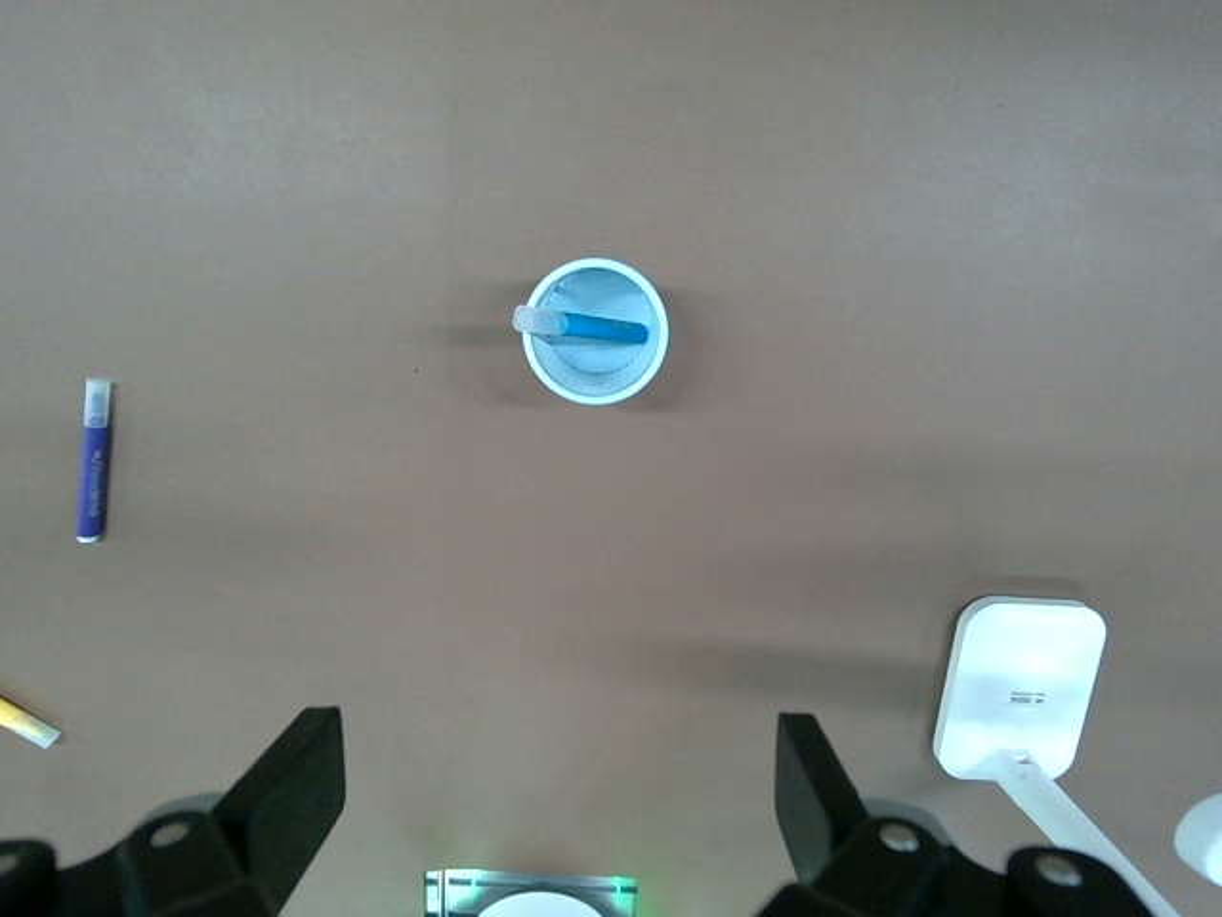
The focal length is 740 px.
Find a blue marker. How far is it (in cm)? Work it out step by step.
Position in the image: (96, 444)
Opposite edges: (90, 542), (99, 380)
Size in the image = √((99 − 90)² + (542 − 380)²) = 162 px
Physical size ≈ 13.1 cm
Distance = focal length × physical size / size in the image = 740 × 13.1 / 162 = 59.8 cm
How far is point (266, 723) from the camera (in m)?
0.637
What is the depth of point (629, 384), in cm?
47.2
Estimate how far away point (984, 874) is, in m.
0.105
